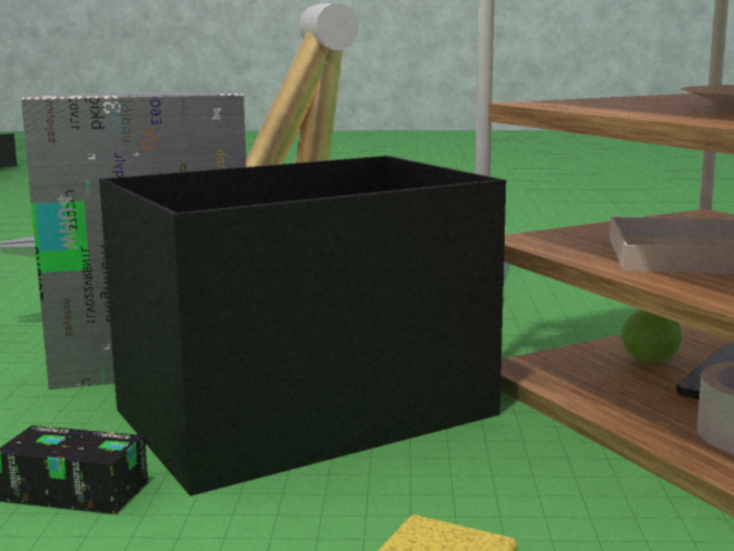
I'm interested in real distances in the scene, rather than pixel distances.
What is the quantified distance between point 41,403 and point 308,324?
1.066ft

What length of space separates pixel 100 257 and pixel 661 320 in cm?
55.7

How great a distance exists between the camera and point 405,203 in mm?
770

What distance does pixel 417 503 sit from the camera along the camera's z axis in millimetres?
712

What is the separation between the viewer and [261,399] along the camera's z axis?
741 mm

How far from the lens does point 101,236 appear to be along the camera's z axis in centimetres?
92.3

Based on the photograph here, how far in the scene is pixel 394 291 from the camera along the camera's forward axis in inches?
30.82

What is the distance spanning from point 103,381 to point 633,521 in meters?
0.541

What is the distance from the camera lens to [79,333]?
3.087 ft

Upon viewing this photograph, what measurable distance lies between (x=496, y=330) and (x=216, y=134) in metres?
0.334

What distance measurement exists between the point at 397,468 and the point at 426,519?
15.9 centimetres

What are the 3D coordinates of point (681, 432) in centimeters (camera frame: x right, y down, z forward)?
(26.5, 13.2, 79.1)

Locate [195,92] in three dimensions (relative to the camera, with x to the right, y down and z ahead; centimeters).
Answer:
(-17.2, -18.3, 94.3)

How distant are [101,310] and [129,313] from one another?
0.471 feet

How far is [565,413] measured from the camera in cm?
84.5

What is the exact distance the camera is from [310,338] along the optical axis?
2.467 feet

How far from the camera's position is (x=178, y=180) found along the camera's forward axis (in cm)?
87.3

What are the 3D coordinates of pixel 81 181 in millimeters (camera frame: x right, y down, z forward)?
(-273, -90, 906)
